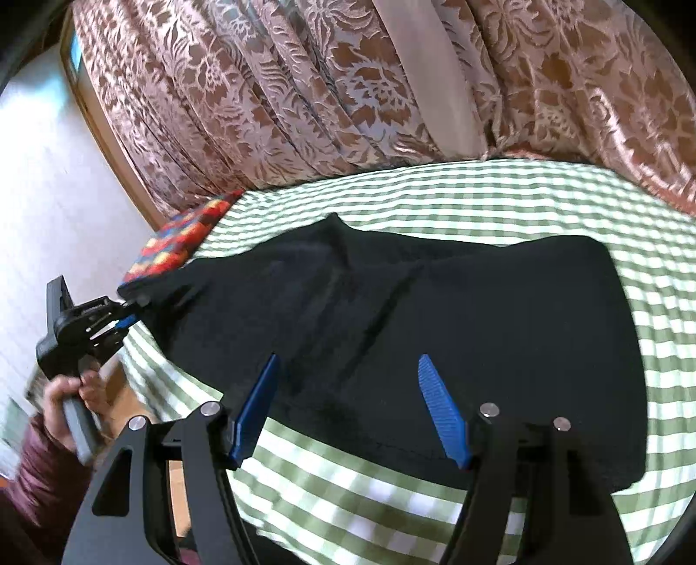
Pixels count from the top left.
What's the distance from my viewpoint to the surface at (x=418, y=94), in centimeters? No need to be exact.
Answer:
34 centimeters
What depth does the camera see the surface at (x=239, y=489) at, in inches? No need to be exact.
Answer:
6 inches
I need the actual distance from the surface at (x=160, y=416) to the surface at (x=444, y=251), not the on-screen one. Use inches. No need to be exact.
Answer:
15 inches
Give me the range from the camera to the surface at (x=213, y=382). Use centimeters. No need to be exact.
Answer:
25 centimeters
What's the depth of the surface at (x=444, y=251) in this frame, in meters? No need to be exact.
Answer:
0.23 meters
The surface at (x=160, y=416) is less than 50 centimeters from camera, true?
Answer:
yes
